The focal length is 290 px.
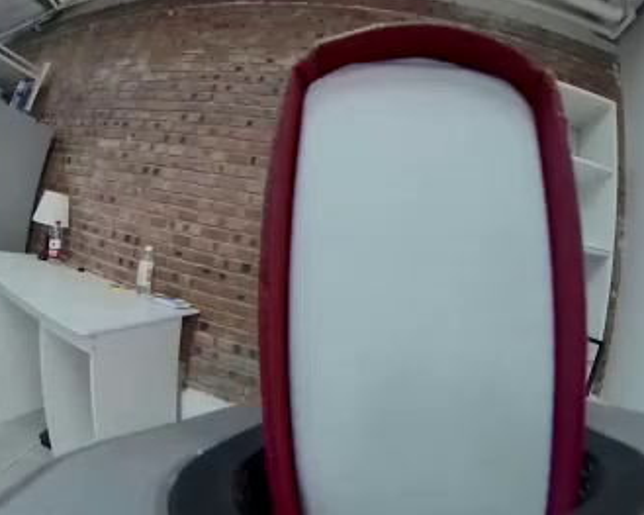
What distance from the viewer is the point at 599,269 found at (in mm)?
746

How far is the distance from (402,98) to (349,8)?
1.785m

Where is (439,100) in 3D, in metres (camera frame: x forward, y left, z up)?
(0.058, -0.025, 0.036)

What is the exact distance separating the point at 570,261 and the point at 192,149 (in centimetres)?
163.2

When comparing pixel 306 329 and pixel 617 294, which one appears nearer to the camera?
pixel 306 329

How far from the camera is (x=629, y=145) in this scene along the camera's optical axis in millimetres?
930

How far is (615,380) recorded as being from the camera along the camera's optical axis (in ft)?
3.020

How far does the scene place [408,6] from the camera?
4.049ft

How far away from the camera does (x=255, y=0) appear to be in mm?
1437

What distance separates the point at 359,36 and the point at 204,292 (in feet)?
4.679

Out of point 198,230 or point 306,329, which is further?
point 198,230

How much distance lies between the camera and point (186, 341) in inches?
54.62

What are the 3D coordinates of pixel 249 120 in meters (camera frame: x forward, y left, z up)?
(1.367, 0.365, 0.635)

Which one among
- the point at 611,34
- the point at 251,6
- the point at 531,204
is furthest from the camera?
the point at 251,6

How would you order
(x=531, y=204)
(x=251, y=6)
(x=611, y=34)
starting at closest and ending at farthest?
1. (x=531, y=204)
2. (x=611, y=34)
3. (x=251, y=6)

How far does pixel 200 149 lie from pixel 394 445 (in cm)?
159.4

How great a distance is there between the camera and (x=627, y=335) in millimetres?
896

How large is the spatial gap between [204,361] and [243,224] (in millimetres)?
644

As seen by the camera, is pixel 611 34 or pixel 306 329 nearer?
pixel 306 329

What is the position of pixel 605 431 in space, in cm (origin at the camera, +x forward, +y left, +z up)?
(4.6, -6.8, -4.7)

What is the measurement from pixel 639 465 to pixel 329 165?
97mm

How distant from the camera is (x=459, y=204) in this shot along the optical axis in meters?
0.053

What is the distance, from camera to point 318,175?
0.216 feet
